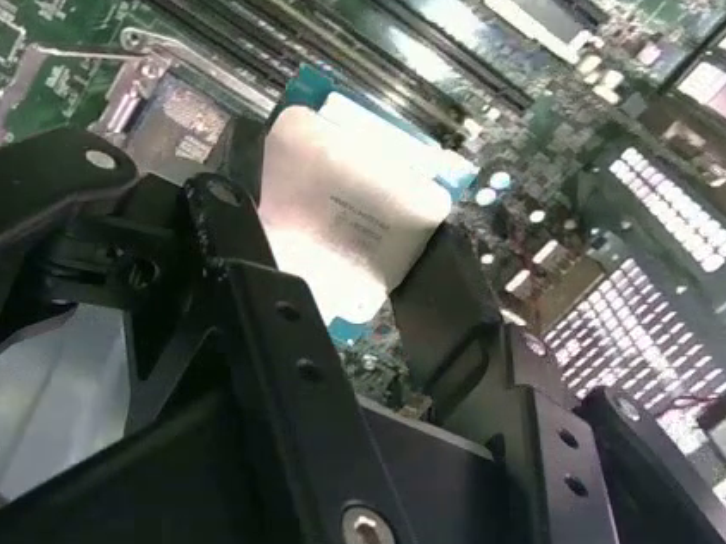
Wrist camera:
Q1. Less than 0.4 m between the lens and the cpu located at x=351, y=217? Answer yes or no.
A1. Yes

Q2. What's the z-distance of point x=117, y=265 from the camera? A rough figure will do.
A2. ~0.10 m

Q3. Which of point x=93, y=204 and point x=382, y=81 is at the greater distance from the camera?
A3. Point x=382, y=81

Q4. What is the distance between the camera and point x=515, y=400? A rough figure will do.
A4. ~0.10 m

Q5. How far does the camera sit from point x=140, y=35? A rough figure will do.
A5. ~0.26 m

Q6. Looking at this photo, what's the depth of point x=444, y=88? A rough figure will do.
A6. ~0.28 m

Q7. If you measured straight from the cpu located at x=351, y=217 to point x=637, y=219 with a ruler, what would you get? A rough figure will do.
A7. ~0.16 m

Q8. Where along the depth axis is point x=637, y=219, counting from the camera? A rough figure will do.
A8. ~0.26 m

